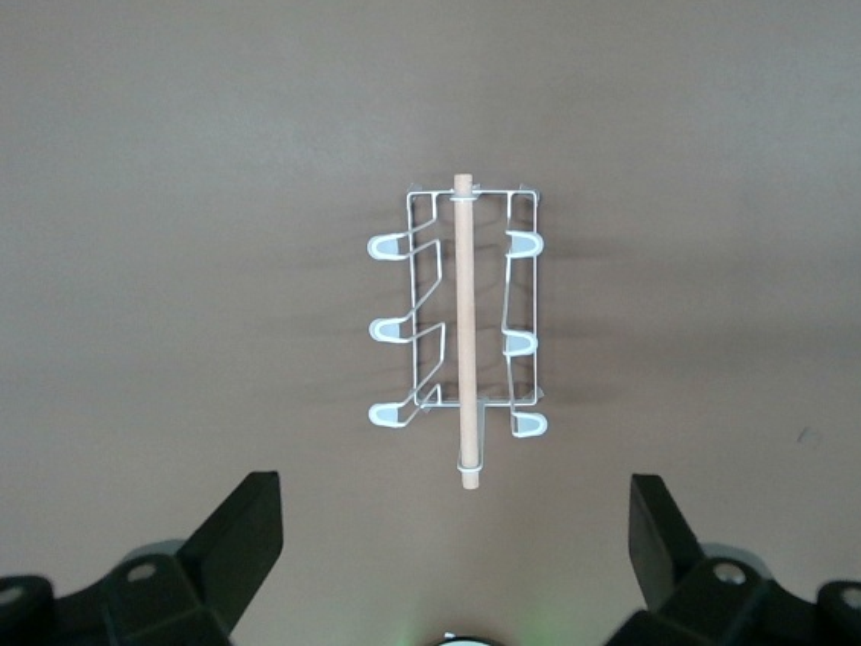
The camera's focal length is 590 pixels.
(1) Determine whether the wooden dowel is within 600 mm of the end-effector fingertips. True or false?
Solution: True
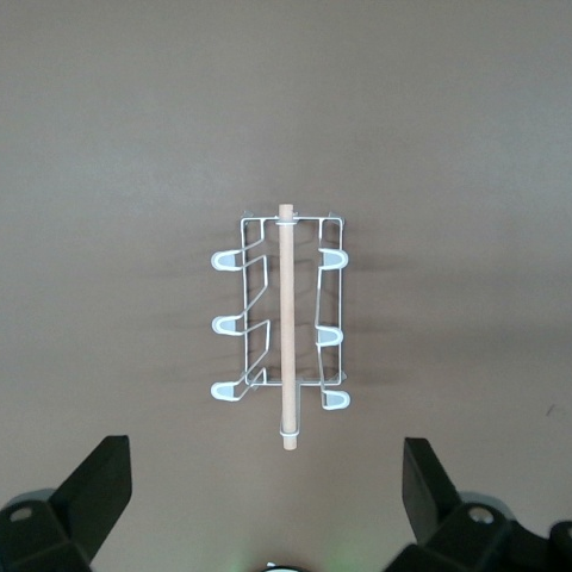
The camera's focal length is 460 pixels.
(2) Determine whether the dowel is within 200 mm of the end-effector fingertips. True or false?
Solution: False
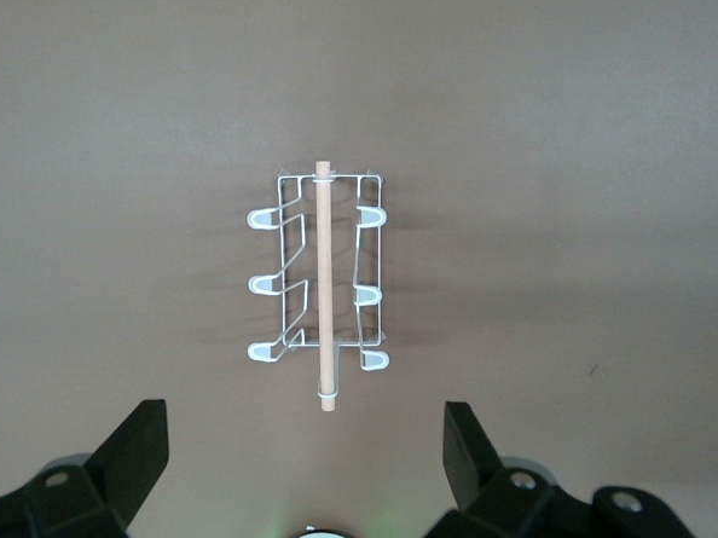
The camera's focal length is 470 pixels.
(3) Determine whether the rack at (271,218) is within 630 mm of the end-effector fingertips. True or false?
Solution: True
